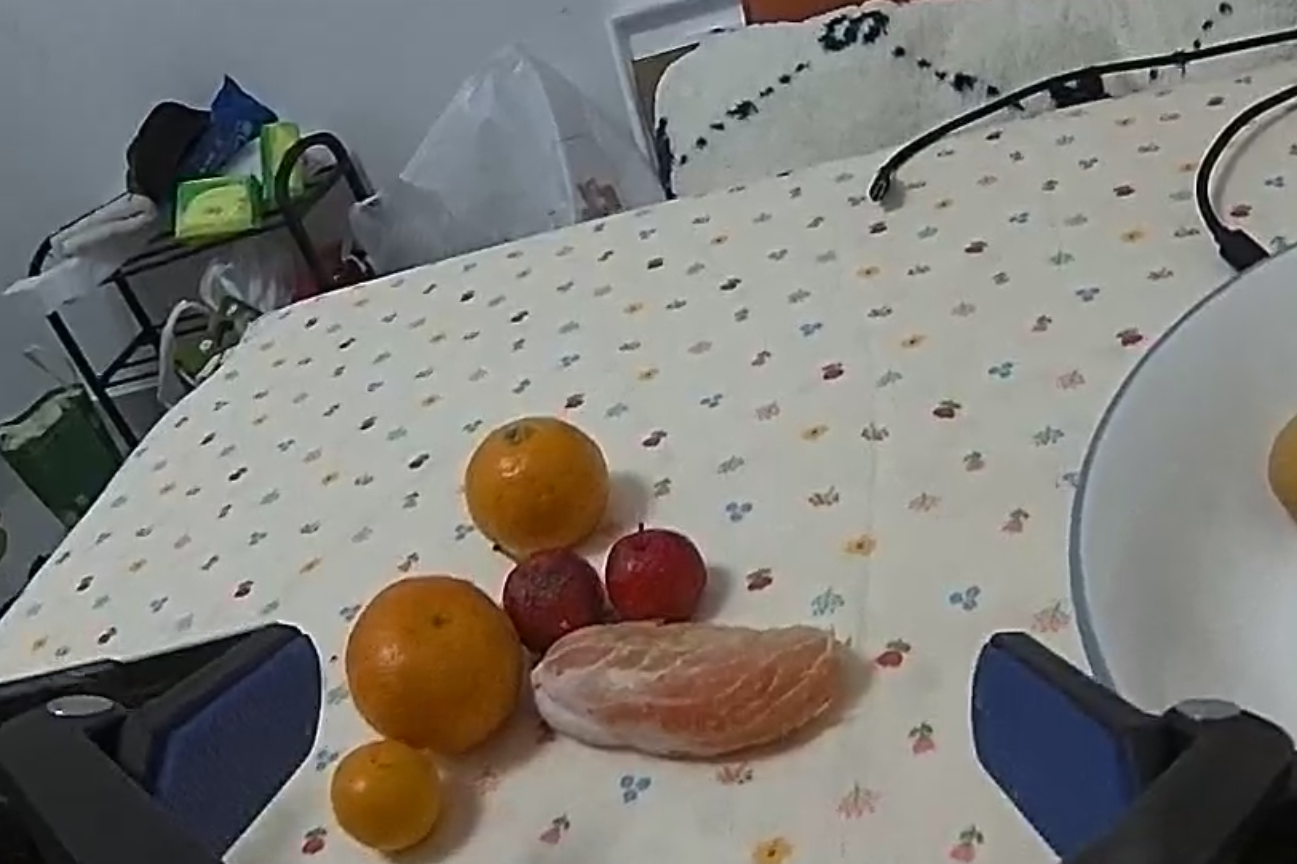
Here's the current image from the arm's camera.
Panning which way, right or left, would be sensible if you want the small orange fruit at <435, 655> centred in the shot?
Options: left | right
left
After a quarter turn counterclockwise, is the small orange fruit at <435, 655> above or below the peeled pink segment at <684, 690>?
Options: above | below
below
